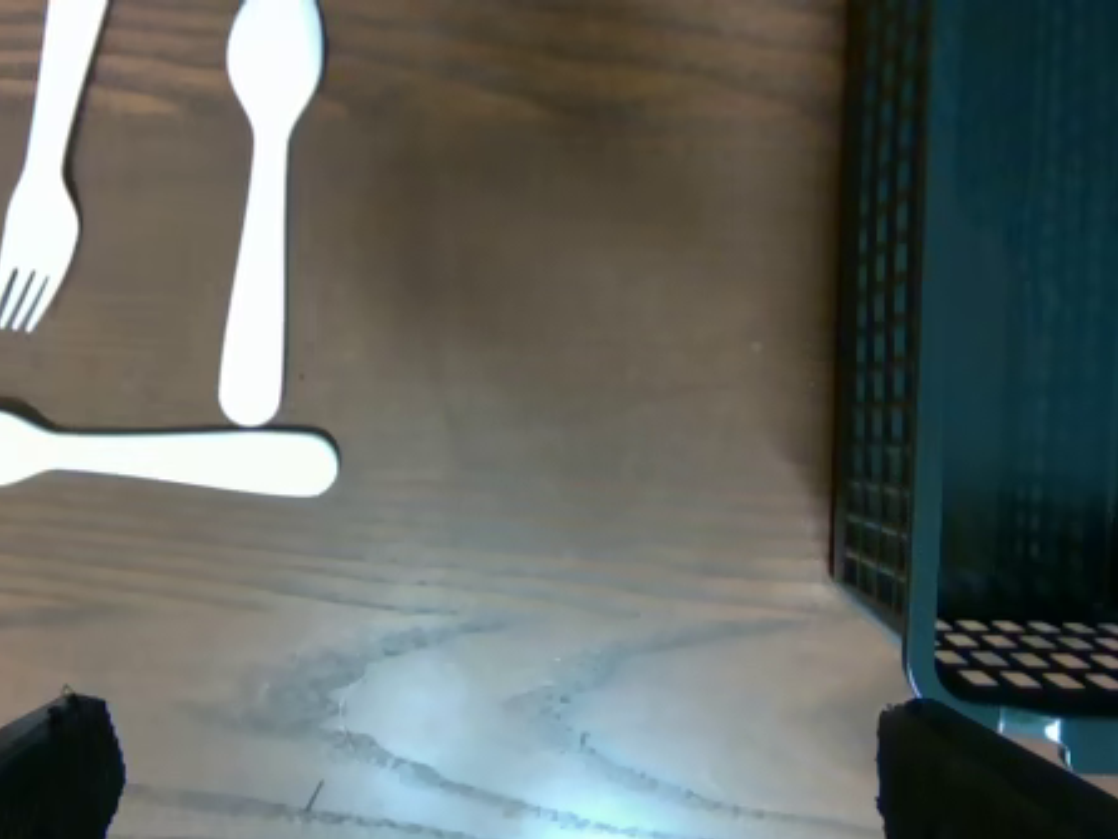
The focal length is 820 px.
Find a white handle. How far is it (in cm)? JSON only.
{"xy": [275, 463], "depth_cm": 29.5}
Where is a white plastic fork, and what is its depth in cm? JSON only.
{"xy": [41, 214], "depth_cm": 29.3}
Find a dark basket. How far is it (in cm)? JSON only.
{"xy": [1063, 312], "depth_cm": 28.9}
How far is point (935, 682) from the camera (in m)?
0.208
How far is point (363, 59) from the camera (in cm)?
29.2
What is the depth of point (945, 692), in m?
0.209
